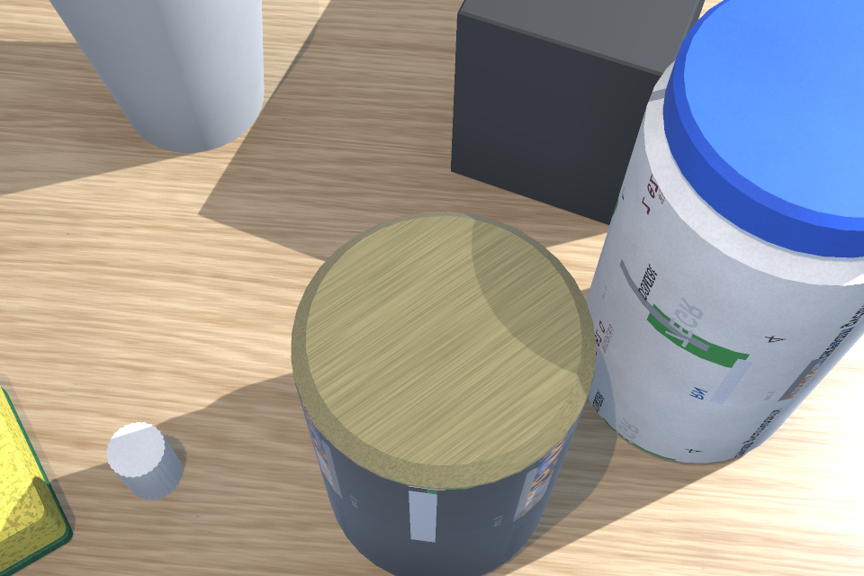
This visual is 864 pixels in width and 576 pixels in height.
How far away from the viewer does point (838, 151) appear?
212 mm

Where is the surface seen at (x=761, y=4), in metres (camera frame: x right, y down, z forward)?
(0.078, -0.067, 0.232)

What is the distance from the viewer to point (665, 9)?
1.030 feet

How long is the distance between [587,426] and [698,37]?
15.5 centimetres

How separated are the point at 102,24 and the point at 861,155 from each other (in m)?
0.23

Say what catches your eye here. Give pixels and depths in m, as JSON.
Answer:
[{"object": "cap", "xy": [144, 461], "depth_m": 0.307}]

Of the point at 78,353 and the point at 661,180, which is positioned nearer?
the point at 661,180

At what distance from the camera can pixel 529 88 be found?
330 mm

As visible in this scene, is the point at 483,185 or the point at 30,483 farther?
the point at 483,185

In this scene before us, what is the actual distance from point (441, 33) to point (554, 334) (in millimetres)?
227

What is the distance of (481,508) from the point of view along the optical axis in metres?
0.24

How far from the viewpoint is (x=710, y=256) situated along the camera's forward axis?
22.8cm

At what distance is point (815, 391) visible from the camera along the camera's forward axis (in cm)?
34.7

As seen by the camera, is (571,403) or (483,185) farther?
(483,185)

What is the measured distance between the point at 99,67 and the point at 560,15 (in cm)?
16.5

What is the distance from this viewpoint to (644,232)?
0.25 meters

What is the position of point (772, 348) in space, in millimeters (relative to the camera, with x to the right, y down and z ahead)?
(86, 15, 249)

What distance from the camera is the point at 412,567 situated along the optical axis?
29.3cm
